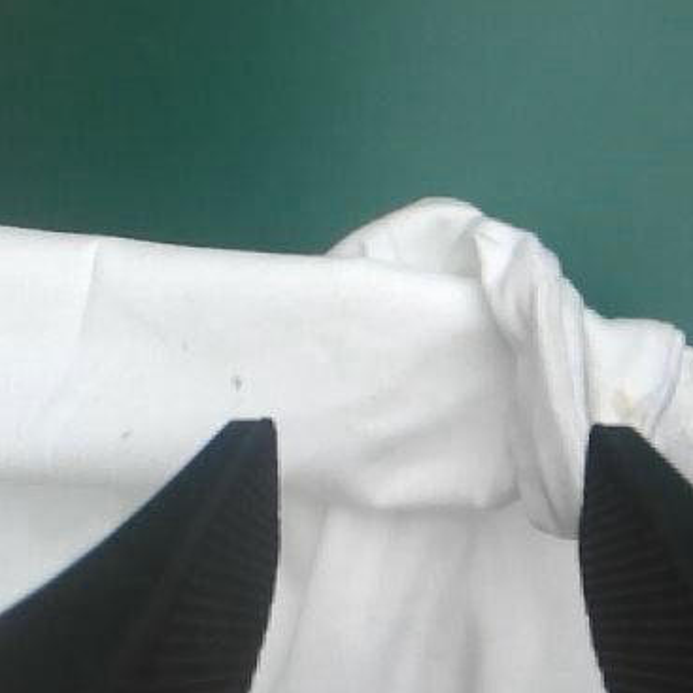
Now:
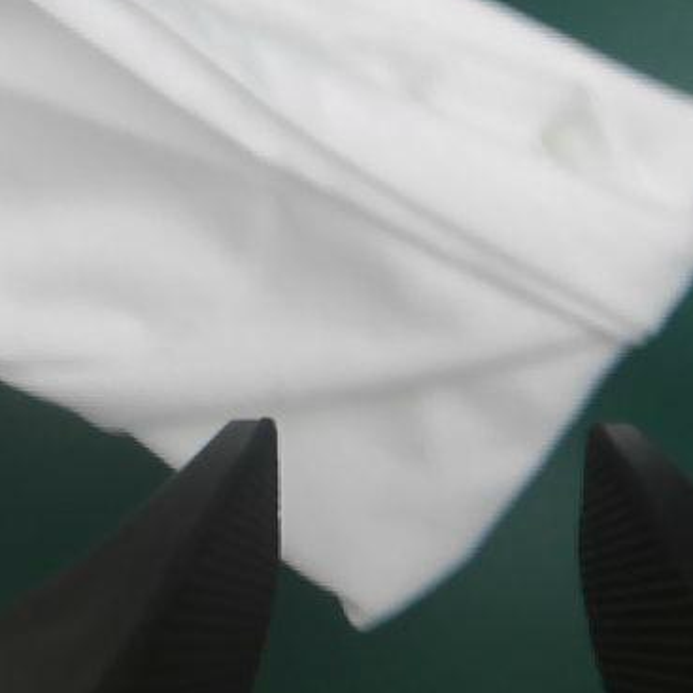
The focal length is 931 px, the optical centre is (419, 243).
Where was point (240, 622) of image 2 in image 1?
on the gripper
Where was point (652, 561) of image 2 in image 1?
on the gripper
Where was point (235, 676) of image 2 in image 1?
on the gripper
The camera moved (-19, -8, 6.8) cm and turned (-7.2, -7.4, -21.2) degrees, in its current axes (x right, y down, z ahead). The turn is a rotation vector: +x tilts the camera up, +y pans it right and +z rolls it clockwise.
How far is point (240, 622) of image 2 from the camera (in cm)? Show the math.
Same point in image 1: it moves with the camera, so can't triangulate
Estimated depth ≈ 10.3 cm
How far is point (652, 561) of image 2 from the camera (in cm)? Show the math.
Same point in image 1: it moves with the camera, so can't triangulate
Estimated depth ≈ 9.1 cm
